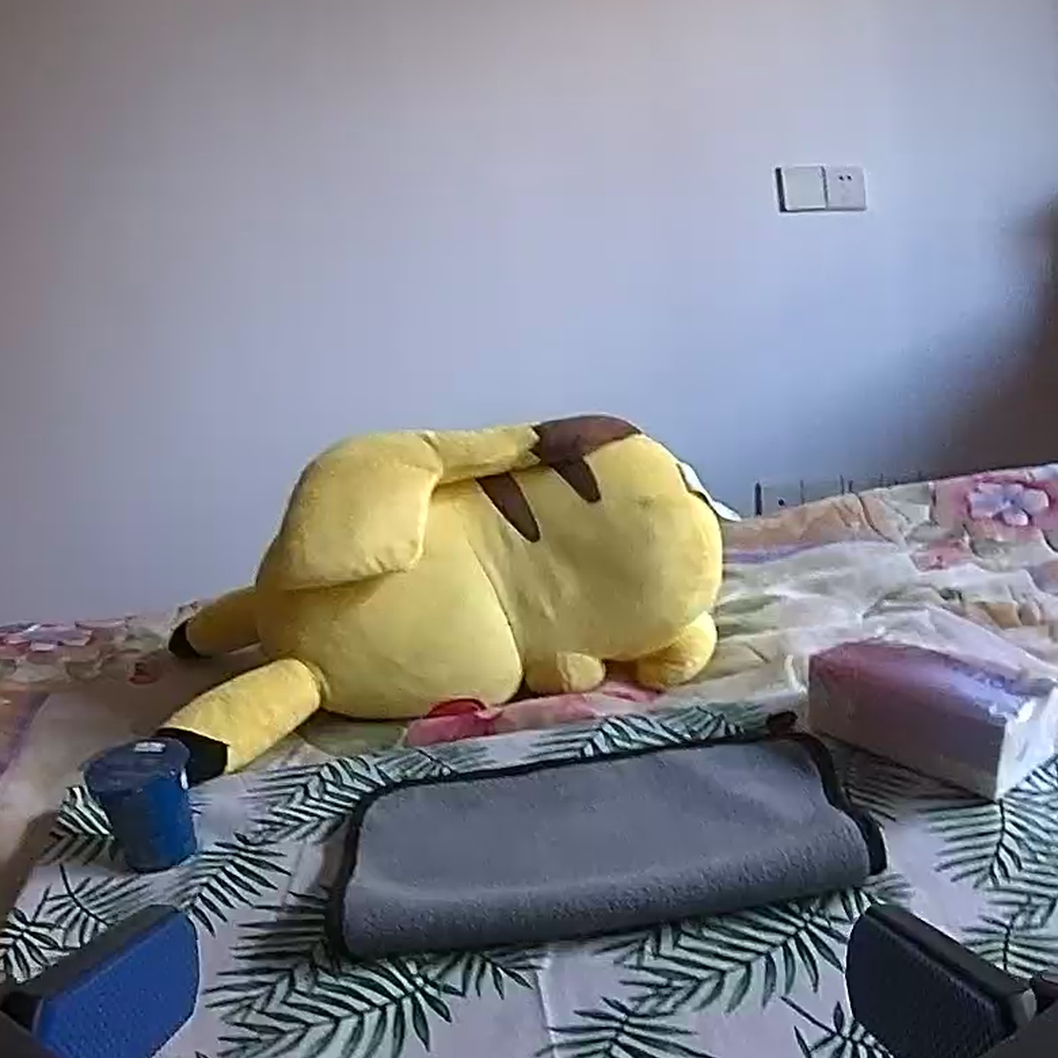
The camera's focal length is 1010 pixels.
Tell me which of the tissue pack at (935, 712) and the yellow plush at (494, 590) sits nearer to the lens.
the tissue pack
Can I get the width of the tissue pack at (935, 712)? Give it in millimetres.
~78 millimetres
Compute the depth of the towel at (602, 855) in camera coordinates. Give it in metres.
~0.561 metres
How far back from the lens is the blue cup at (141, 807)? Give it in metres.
~0.587 metres
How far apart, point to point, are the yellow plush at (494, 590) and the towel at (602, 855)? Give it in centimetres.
~30.9 centimetres
